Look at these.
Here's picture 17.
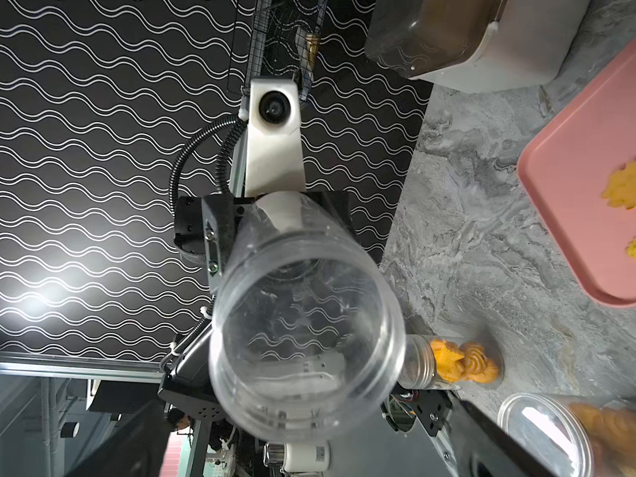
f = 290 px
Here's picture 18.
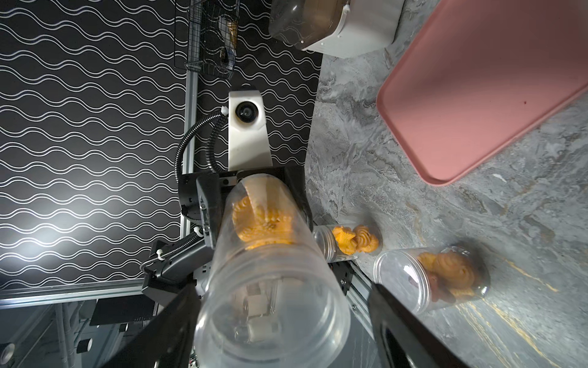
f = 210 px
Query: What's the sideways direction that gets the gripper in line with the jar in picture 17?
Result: Right.
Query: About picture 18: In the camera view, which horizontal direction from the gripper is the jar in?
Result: Right.
